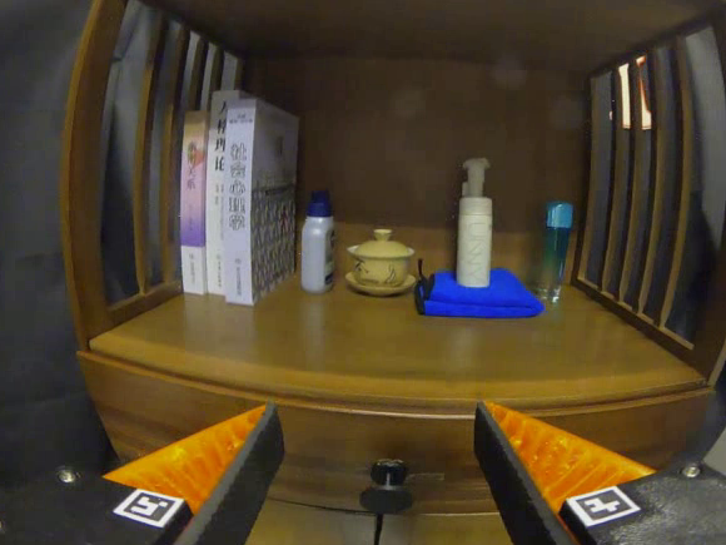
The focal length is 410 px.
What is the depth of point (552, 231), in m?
0.481
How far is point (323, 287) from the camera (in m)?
0.478
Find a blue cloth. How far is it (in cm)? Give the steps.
Pixel: (501, 300)
Opposite edges: (417, 293), (531, 293)
Apparent size = 531 - 417 = 114 px
Physical size ≈ 13.0 cm
Distance from the camera = focal length * physical size / apparent size = 410 * 13.0 / 114 = 46.8 cm
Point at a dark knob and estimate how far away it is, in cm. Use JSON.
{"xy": [384, 500], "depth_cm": 23.7}
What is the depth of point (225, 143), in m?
0.393
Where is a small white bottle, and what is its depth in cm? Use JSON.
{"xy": [318, 237], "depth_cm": 46.6}
